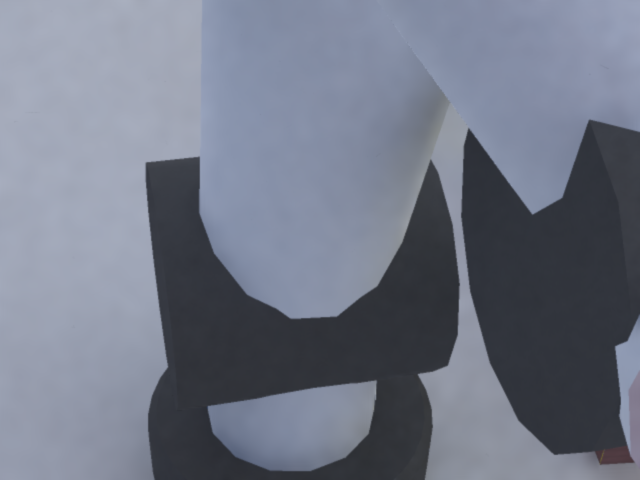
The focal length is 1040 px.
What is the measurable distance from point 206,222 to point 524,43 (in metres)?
0.17

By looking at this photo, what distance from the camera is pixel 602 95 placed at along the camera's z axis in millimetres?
206

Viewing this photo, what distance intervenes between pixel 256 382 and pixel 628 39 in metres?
0.21

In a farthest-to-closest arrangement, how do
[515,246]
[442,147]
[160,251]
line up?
[442,147] → [160,251] → [515,246]

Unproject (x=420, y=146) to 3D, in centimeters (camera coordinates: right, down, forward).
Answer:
(2.8, -2.6, 29.4)

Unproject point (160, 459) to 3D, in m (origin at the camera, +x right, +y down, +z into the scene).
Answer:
(-0.067, 0.092, 0.436)

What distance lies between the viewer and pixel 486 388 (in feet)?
1.69

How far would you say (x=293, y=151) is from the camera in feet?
0.92

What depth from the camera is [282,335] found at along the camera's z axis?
0.36 meters

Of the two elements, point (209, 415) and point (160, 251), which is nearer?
point (160, 251)

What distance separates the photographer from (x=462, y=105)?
229mm

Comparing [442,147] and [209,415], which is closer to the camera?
[209,415]

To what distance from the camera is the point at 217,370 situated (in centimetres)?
36.5

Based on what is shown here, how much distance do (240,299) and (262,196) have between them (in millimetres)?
64

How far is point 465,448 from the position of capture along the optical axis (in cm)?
48.6

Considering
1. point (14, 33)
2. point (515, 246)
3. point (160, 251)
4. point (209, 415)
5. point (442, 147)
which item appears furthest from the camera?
point (14, 33)

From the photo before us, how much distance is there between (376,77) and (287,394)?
18.0 centimetres

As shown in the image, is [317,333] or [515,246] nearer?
[515,246]

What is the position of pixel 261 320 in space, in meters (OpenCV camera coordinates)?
(-0.020, 0.028, 0.360)

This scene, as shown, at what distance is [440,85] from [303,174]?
0.07 m

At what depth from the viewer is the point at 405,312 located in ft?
1.22

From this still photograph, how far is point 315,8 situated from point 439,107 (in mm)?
65

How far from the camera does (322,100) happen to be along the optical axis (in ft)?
0.85
